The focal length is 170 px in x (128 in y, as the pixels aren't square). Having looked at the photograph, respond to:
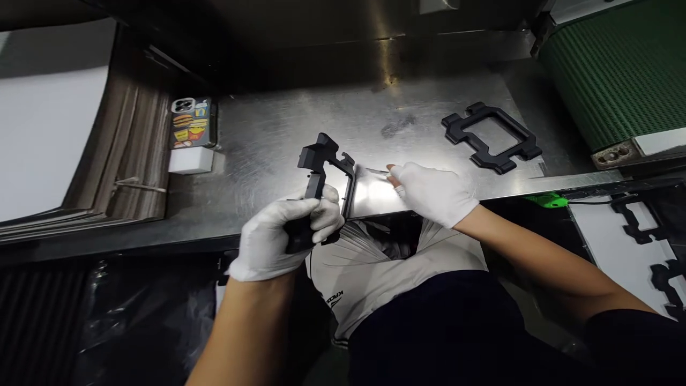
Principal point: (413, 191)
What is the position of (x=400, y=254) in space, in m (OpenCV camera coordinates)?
(-0.049, 0.317, 0.664)

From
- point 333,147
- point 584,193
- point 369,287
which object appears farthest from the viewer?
point 584,193

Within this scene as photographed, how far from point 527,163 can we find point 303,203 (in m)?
0.389

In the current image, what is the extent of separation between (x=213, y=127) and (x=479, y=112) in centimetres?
55.0

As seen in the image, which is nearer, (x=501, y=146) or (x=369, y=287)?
(x=501, y=146)

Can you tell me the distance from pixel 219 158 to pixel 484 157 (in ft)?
1.722

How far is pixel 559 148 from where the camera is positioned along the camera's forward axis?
356 mm

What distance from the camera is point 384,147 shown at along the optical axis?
1.150ft

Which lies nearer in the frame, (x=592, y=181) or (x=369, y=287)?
(x=592, y=181)

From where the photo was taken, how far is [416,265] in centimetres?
43.2

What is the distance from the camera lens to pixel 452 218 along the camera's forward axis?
22.1 centimetres

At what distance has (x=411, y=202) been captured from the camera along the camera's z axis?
0.240 m

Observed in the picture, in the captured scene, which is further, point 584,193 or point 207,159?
point 584,193

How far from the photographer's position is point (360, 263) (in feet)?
1.417

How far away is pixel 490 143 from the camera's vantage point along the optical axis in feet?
1.167

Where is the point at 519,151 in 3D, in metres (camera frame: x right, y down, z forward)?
(0.204, -0.103, 0.333)

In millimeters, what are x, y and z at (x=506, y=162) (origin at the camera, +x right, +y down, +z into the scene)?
(176, -72, 326)

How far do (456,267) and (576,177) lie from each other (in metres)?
0.362

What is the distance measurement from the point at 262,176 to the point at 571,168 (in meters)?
0.604

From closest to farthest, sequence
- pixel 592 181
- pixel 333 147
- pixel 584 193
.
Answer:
pixel 333 147, pixel 592 181, pixel 584 193

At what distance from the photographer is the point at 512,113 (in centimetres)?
37.5

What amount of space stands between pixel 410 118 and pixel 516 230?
1.102 ft

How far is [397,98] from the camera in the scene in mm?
381
